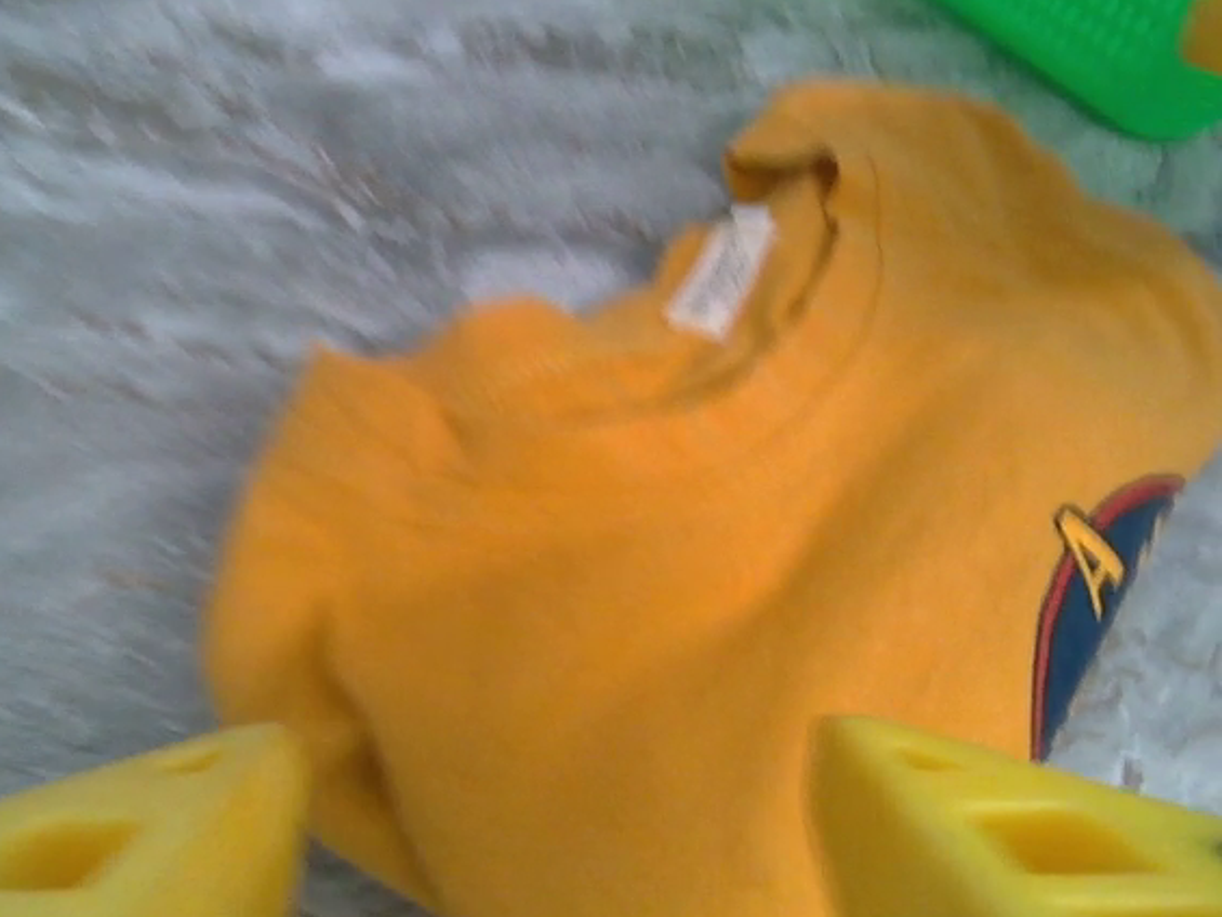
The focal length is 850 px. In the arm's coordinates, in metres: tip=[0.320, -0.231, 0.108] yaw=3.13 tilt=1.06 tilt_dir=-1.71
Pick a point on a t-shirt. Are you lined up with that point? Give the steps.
T-shirt: at (704, 578)
Where the gripper would land if lowered straight down: (464, 864)
Gap right in the picture ≈ 0.046 m
Gap up in the picture ≈ 0.056 m
Picture right, in the arm's axes = (cos(yaw), sin(yaw)) = (cos(3.13), sin(3.13)) = (-1.000, 0.012)
Picture up, in the arm's axes = (-sin(yaw), cos(yaw)) = (-0.012, -1.000)
Move = gap right × picture right + gap up × picture up = 0.046 × (-1.000, 0.012) + 0.056 × (-0.012, -1.000) = (-0.047, -0.055) m
Goal = tip + move = (0.320, -0.231) + (-0.047, -0.055) = (0.273, -0.286) m
Distance to move = √((-0.047)² + (-0.055)²) = 0.072 m
Lined up (within 0.02 m)? 0.072 ≥ 0.02, so no
